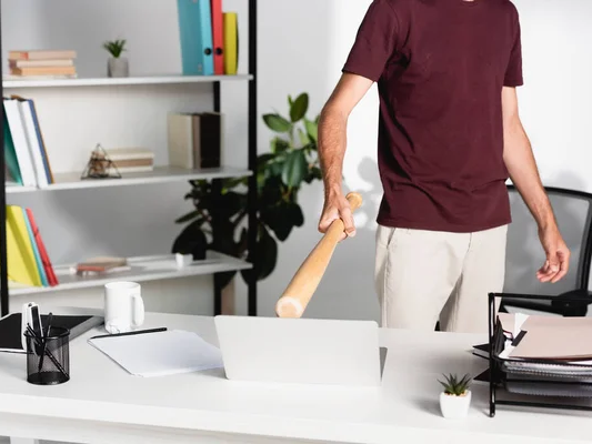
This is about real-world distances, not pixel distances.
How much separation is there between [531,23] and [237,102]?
1595 millimetres

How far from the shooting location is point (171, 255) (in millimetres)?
4445

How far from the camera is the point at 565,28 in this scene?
5.09 m

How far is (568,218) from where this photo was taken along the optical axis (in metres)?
3.64

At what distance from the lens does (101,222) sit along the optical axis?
5242mm

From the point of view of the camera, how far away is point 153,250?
5375 mm

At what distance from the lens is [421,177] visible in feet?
8.26

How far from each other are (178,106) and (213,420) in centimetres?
281

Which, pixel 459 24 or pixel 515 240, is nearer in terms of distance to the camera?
pixel 459 24

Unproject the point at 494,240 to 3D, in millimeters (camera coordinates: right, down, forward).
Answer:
(519, 48, 2625)

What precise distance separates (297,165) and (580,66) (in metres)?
1.65

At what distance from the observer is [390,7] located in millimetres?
2443

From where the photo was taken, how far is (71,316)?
92.3 inches

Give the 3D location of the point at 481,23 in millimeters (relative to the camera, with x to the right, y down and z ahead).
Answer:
(471, -503, 2549)

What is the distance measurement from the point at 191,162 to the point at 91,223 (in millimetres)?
1145

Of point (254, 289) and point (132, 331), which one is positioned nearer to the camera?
point (132, 331)

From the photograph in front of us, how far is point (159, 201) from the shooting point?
5.37 meters

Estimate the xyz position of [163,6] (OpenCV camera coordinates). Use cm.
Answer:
(-70, -114, 530)

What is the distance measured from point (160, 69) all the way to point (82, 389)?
365cm

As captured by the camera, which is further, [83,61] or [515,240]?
[83,61]

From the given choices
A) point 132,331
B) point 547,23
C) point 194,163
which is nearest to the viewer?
point 132,331

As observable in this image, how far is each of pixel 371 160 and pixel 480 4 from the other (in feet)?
9.39

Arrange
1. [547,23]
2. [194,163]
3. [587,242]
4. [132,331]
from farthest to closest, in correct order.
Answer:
[547,23] → [194,163] → [587,242] → [132,331]
